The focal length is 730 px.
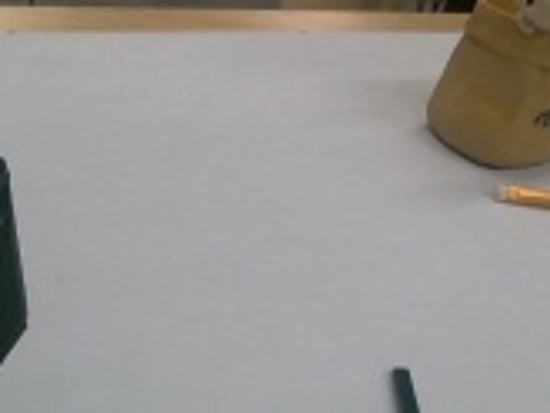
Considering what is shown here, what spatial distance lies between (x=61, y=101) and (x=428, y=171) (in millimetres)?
185

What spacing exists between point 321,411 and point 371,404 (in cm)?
1.7

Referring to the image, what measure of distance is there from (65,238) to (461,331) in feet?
0.482

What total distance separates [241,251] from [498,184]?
159mm

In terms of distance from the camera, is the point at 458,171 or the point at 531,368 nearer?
the point at 531,368

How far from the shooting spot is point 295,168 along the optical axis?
343 mm

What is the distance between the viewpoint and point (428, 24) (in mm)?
662

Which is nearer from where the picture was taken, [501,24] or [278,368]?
[278,368]

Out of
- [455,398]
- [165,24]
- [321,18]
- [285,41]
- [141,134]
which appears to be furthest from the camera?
[321,18]

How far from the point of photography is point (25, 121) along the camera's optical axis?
1.075 ft

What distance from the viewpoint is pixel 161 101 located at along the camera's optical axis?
37.4 cm

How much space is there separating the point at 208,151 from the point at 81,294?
0.390 feet

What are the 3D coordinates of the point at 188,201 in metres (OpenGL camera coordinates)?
(-0.035, 0.002, -0.300)

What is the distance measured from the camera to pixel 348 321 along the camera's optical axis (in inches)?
10.06

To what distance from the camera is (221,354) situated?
9.01 inches

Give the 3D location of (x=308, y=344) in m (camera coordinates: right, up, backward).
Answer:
(0.011, -0.045, -0.240)

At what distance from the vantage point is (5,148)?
30.7cm

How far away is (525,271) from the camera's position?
0.305m

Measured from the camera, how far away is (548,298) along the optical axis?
29.2 centimetres

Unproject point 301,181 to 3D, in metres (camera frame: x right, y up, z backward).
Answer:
(0.013, 0.012, -0.334)

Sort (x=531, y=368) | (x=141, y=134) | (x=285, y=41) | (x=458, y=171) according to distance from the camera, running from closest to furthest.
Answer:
(x=531, y=368), (x=141, y=134), (x=458, y=171), (x=285, y=41)

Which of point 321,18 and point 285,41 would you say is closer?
point 285,41

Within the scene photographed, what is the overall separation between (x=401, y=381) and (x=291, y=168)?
0.452 feet
